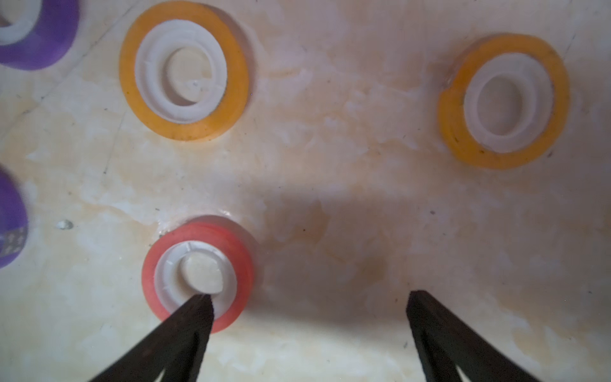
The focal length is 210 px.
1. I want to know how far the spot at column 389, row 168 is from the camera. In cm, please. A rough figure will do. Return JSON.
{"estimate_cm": 11}
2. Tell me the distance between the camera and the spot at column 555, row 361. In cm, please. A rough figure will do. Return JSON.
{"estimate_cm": 12}
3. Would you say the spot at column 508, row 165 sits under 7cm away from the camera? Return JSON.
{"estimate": false}
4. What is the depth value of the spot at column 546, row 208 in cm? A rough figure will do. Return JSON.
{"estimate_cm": 11}
